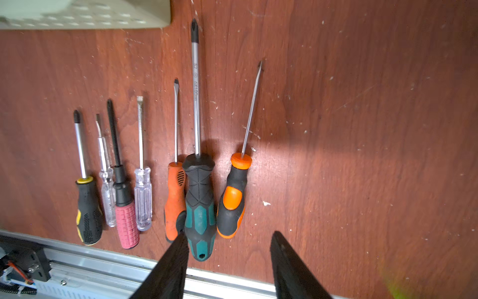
what's the side-to-side gap from the fingers to the orange-handled screwdriver at (175, 207)
Give it in cm. No need to be exact. Answer: left: 6 cm
What's the approach-axis offset to the orange-handled screwdriver at (175, 207) from the fingertips in cm? No need to be exact. Answer: 6 cm
